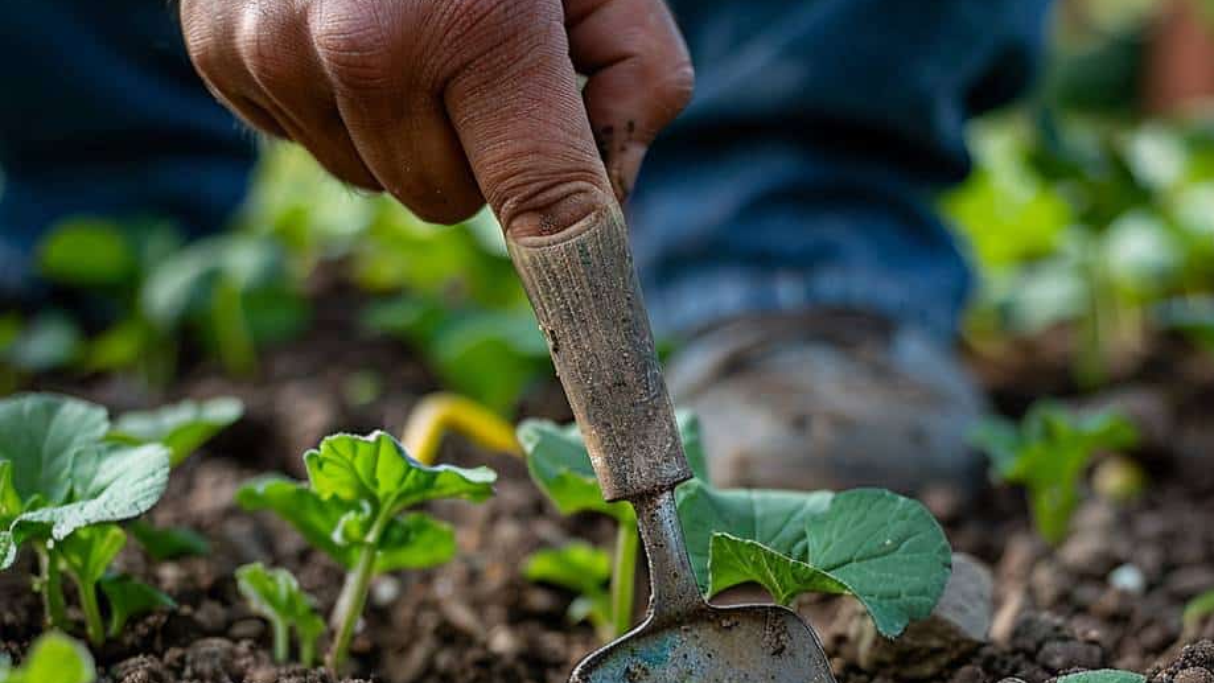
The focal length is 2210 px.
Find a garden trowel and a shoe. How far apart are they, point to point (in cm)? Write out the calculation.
Garden trowel: at (690, 657), depth ≈ 52.5 cm
Shoe: at (830, 406), depth ≈ 70.9 cm
Gap in the image plane ≈ 8.4 cm
Depth gap = 70.9 − 52.5 = 18.4 cm
Distance = √(gap in the image plane² + depth gap²) = √(8.4² + 18.4²) = 20.2 cm
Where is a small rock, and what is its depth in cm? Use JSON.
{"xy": [934, 629], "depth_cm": 56.7}
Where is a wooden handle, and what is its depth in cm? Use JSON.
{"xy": [605, 353], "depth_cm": 50.9}
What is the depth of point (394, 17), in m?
0.488
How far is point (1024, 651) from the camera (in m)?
0.572
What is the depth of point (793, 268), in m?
0.793
